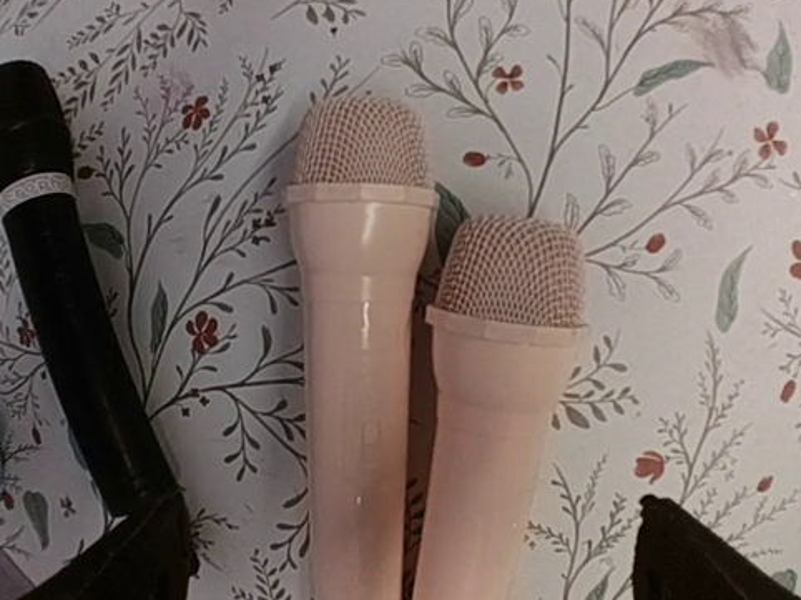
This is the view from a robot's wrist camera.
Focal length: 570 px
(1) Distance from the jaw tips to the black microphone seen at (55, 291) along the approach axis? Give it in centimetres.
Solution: ~10.5 cm
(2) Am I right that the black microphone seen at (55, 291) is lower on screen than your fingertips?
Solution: no
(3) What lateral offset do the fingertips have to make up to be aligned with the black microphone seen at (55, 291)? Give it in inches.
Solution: 5.5 in to the left
